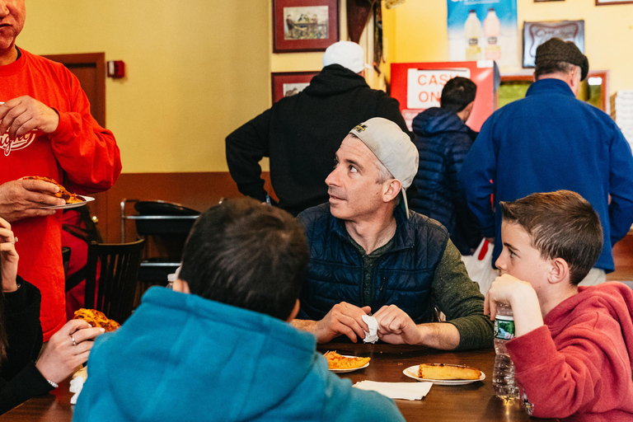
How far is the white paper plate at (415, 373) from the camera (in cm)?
147.7
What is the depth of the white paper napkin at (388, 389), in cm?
142.5
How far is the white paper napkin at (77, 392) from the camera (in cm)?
141.7
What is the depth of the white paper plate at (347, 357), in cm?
154.2
